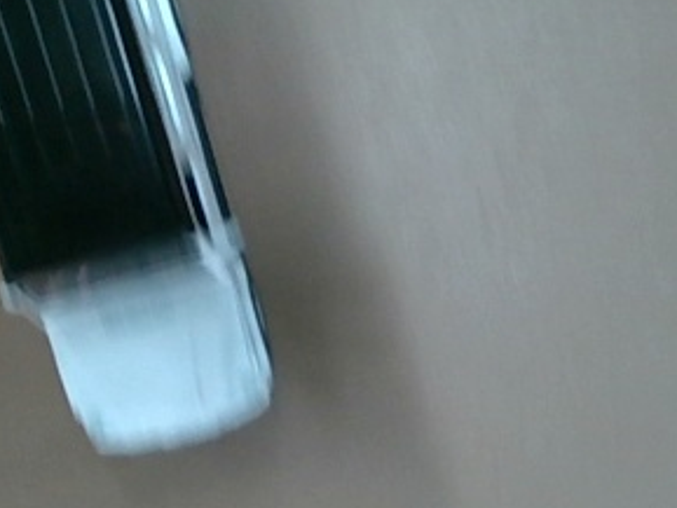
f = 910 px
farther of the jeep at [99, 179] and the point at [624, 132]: The point at [624, 132].
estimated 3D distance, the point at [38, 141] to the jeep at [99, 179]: 1.4 cm.
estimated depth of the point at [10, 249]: 18.3 cm.
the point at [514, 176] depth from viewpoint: 24.3 cm.
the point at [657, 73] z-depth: 24.0 cm.
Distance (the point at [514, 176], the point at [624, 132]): 3.1 cm.
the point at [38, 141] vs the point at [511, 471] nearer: The point at [38, 141].
